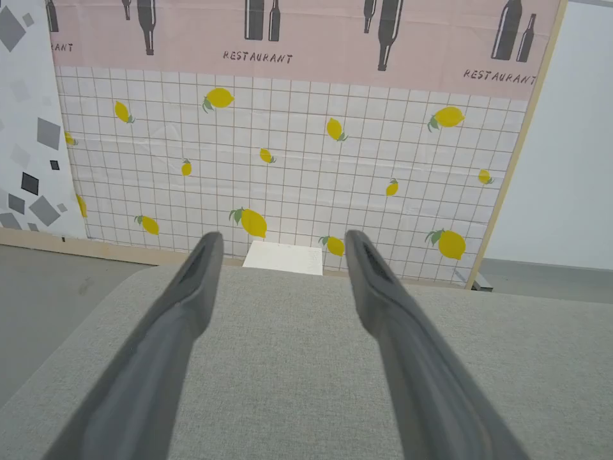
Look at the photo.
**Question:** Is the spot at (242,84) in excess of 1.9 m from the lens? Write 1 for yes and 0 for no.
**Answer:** 0

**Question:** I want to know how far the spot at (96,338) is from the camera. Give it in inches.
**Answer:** ~12.2 in

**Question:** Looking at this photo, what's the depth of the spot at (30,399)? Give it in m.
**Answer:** ~0.242 m

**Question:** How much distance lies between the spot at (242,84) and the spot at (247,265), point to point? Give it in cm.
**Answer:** ~47.1 cm

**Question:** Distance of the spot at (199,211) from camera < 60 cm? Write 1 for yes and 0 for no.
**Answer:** 0

